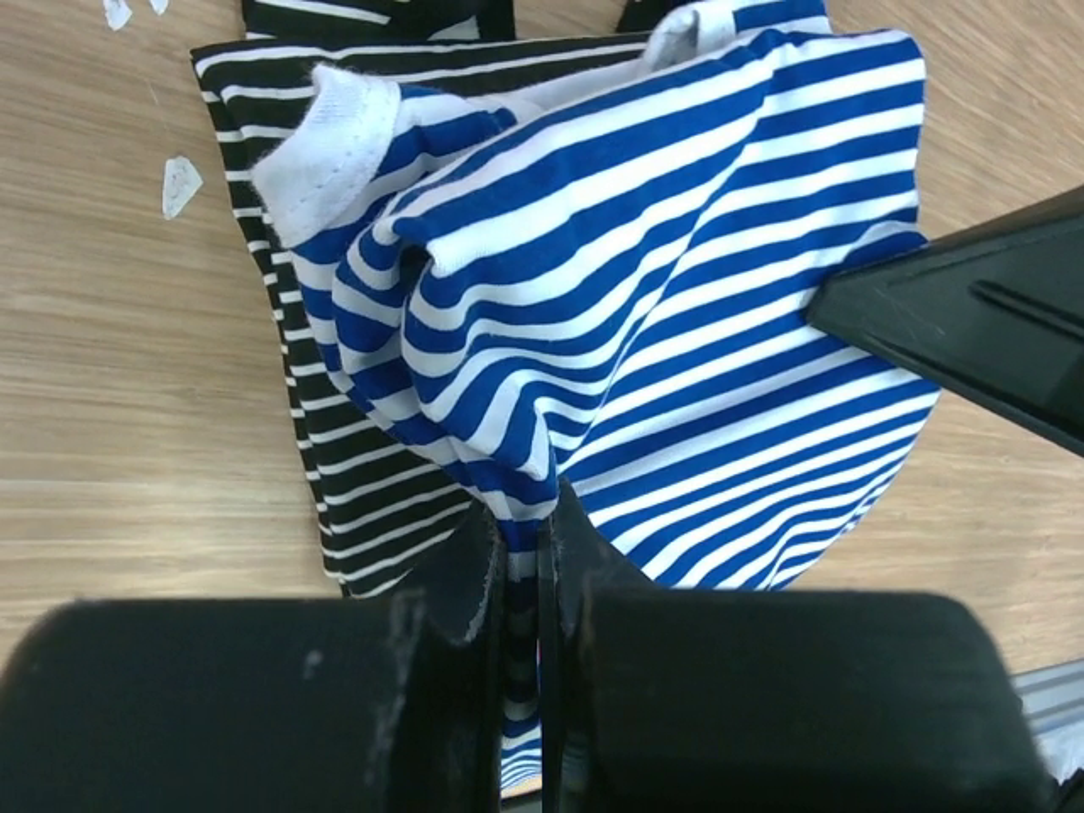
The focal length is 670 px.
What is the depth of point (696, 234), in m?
0.152
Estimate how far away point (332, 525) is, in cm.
20.0
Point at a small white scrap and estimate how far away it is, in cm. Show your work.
Location: (182, 182)
Endpoints: (182, 156), (182, 207)
Apparent size = 207 - 156 = 51 px
True size ≈ 1.3 cm
Depth = focal length · true size / apparent size = 670 · 1.3 / 51 = 17.1 cm
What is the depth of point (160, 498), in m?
0.193
